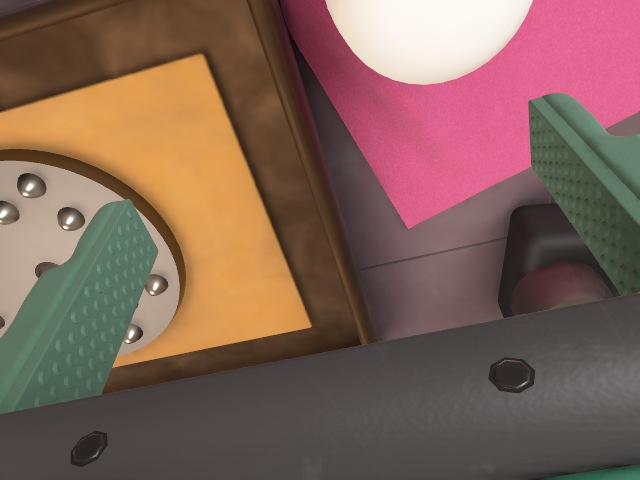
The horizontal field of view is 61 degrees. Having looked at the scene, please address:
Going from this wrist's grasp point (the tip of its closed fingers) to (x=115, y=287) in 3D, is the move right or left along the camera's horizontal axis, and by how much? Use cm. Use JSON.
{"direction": "left", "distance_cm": 5.4}

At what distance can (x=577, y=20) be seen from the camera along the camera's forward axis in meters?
0.383

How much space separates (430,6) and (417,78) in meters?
0.040

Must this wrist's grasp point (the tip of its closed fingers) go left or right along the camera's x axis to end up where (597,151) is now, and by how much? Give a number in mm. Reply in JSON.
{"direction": "right", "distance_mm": 54}

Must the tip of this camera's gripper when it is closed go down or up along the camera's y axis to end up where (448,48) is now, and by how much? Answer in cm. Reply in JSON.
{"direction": "up", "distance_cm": 7.0}

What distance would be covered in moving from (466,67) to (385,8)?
51 mm

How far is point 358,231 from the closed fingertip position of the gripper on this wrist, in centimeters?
33.9

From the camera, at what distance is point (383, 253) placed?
0.504 meters

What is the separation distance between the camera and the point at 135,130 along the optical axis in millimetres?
412

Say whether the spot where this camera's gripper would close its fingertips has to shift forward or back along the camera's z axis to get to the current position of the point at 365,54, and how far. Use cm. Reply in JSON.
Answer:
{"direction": "forward", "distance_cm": 10.9}

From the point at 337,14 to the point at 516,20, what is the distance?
0.082 metres

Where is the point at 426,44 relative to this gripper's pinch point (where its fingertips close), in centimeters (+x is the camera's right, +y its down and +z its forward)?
(4.6, -7.2, 9.1)

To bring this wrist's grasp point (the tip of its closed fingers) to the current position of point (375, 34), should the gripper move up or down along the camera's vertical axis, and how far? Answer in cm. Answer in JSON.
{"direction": "up", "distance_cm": 7.7}

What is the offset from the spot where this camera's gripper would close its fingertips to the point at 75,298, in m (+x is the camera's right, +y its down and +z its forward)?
(-0.056, 0.029, -0.032)

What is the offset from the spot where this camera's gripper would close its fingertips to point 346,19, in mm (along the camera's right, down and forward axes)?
(10, -86, 99)

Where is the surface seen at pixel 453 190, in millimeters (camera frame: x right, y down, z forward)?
(115, -43, 463)

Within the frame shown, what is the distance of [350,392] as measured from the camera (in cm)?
6.2

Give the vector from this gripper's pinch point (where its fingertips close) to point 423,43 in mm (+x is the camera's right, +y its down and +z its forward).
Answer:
(45, -72, 91)

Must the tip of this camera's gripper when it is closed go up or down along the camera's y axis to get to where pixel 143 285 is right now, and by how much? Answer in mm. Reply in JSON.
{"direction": "down", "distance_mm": 29}

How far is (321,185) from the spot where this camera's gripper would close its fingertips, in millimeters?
233
